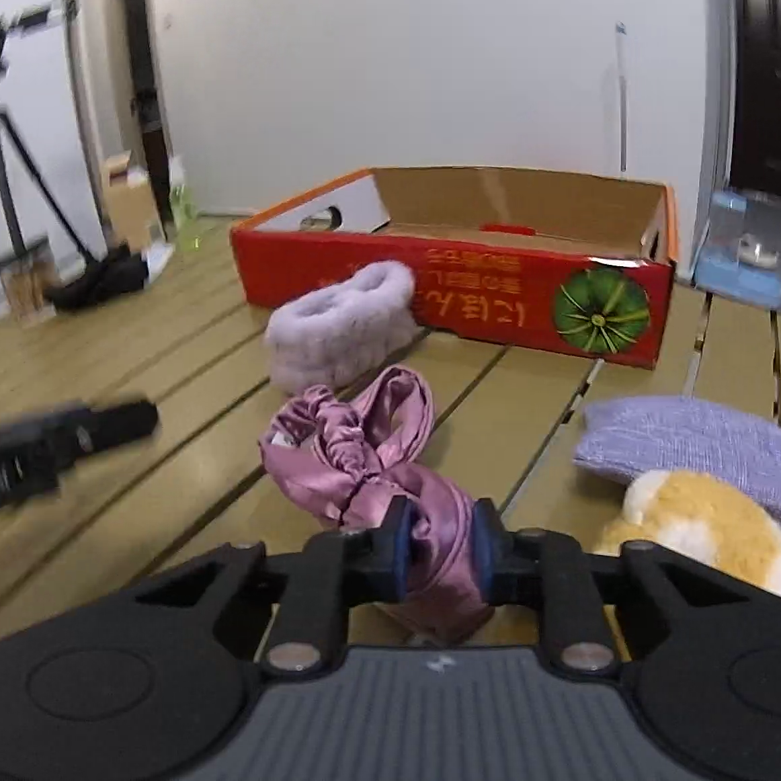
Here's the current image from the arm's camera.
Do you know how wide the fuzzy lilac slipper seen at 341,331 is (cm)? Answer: Approx. 5.6 centimeters.
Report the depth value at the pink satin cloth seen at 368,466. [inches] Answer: Approx. 6.3 inches.
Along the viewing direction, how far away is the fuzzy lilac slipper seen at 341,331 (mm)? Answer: Approx. 259 millimeters.
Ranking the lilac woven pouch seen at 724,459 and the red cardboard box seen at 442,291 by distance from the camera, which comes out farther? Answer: The red cardboard box.
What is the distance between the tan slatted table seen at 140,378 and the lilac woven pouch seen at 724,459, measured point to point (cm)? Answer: Approx. 36.9 centimeters.
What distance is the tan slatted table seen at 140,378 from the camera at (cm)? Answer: Approx. 32.2 centimeters.
